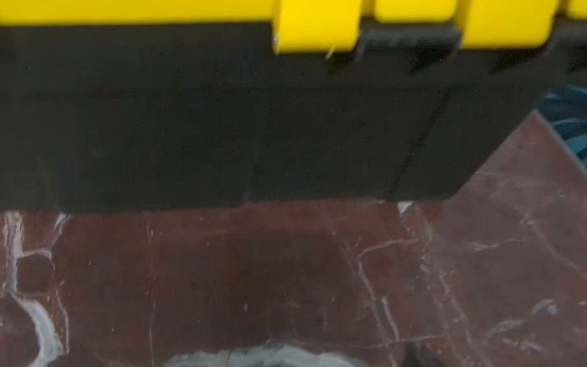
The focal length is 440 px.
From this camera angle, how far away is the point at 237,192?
22.6 cm

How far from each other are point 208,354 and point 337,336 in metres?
0.059

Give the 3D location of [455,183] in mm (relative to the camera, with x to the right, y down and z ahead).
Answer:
(79, -2, 253)

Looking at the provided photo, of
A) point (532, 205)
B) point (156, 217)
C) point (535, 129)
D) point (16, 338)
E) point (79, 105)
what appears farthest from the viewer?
point (535, 129)

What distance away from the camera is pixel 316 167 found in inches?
8.60

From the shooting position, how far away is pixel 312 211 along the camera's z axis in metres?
0.251

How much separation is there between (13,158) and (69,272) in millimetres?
62

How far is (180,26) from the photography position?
11.4 cm

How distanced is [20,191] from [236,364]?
123mm

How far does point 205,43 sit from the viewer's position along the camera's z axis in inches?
4.72

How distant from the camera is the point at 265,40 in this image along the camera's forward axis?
0.408 ft

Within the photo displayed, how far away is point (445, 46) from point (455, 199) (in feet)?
0.507

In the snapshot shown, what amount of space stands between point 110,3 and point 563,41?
12.6 centimetres

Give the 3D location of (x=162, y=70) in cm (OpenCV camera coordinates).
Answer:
(-3.9, -3.2, 12.5)

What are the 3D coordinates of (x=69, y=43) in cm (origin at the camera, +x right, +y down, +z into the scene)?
(-6.2, -3.6, 10.9)

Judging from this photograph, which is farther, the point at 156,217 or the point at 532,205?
the point at 532,205

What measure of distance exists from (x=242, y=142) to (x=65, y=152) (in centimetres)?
7.6

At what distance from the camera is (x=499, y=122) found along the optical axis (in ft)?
0.692

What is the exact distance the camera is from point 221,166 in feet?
0.664

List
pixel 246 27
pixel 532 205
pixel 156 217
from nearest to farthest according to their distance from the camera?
1. pixel 246 27
2. pixel 156 217
3. pixel 532 205

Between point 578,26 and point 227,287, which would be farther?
point 227,287

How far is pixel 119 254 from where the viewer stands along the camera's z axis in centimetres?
21.3

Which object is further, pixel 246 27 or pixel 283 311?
pixel 283 311
